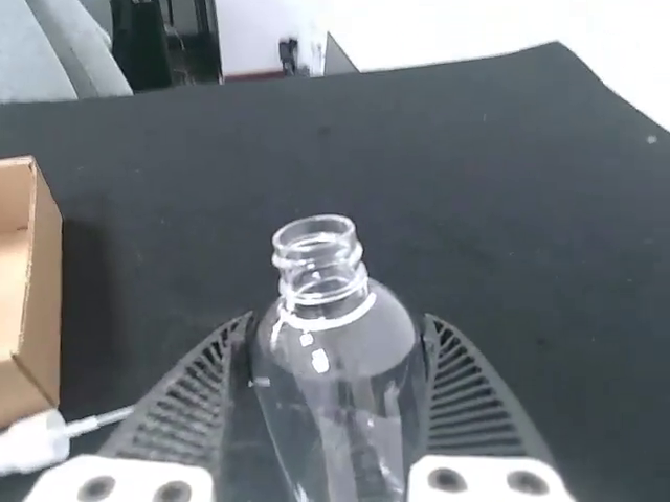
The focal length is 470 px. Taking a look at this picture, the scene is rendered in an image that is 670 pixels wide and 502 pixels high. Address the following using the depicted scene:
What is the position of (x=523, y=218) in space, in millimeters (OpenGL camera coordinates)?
(136, 19, -334)

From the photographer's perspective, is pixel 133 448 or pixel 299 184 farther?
pixel 299 184

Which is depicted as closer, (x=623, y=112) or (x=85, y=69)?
(x=623, y=112)

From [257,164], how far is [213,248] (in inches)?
3.49

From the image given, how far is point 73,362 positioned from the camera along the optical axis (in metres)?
0.256

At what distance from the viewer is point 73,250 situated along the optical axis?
1.010 feet

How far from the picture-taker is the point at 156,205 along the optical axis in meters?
0.336

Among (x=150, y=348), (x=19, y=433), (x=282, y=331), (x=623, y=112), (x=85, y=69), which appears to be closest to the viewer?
(x=282, y=331)

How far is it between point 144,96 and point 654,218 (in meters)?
0.423

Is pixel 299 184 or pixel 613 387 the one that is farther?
pixel 299 184

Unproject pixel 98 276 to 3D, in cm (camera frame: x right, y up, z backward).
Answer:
(-14.3, -1.9, -29.4)

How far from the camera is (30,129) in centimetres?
39.6

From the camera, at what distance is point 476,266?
11.96 inches

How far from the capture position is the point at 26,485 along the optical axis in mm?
215

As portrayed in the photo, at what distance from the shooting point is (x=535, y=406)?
245 millimetres

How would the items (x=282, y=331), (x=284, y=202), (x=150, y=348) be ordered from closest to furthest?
(x=282, y=331)
(x=150, y=348)
(x=284, y=202)

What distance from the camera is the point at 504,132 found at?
0.401 metres

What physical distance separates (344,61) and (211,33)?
0.743m

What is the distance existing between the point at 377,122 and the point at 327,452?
33.8 centimetres

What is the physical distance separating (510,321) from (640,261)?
10.7 cm

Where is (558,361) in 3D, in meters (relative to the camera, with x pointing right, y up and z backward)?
(0.125, -0.064, -0.261)

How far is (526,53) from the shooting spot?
19.28 inches

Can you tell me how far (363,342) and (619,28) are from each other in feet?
1.771
